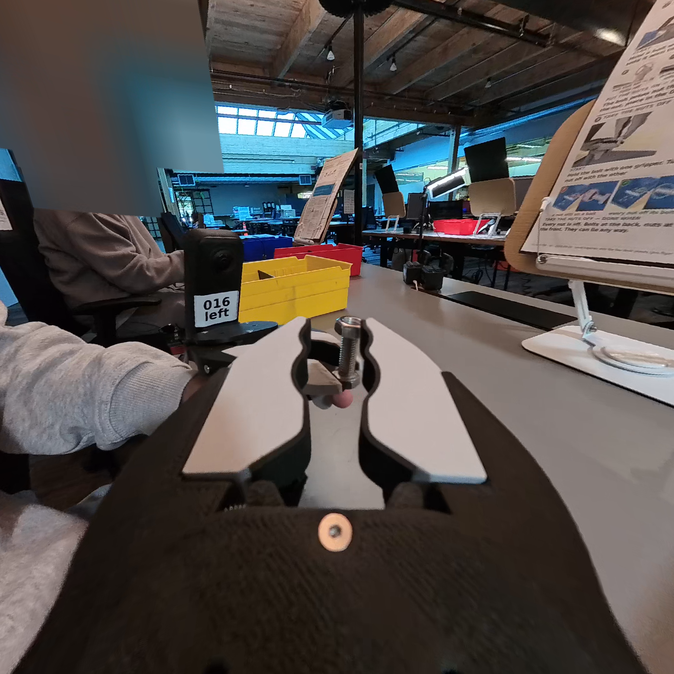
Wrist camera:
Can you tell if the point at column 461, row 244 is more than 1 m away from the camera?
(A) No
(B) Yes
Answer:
B
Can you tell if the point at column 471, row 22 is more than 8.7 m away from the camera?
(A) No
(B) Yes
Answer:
A
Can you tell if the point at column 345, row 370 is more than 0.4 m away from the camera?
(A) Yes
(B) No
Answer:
B
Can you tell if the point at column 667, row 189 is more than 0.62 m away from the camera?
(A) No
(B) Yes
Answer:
A
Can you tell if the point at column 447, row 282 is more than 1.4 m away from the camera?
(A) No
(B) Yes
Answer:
A
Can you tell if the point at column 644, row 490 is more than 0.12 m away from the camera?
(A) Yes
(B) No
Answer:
A
